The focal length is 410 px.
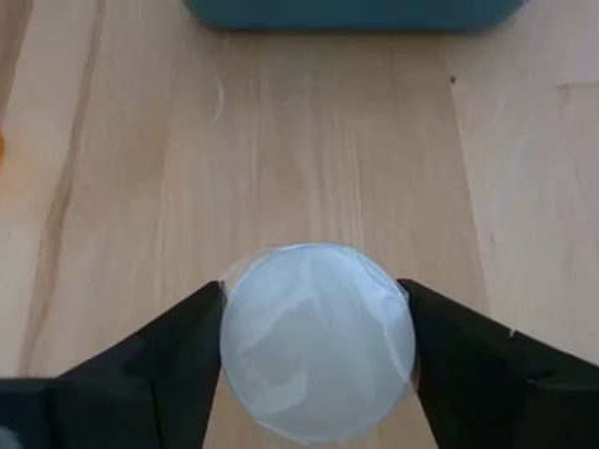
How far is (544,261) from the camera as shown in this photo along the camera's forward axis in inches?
6.74

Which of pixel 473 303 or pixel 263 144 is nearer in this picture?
pixel 473 303

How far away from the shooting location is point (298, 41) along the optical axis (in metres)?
0.214

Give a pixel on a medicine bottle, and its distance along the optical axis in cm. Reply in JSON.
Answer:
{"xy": [318, 339], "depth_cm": 9.5}

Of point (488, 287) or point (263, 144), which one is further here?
point (263, 144)

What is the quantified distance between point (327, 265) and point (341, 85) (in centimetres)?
13.1

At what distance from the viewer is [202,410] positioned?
8.2cm

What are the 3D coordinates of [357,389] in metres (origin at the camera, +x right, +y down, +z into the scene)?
(0.013, 0.038, 0.093)

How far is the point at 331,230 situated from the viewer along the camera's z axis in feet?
0.585

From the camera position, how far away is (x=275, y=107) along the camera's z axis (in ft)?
0.658

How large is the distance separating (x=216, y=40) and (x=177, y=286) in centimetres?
13.5

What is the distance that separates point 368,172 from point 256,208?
0.177 ft

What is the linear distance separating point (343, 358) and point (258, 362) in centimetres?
2.0

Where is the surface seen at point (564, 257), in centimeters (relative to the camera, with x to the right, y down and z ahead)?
(10.7, 1.3, 17.1)

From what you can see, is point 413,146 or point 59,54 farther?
point 59,54

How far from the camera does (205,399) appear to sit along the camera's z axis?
8.3 cm

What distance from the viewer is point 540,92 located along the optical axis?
198mm

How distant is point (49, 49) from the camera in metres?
0.220
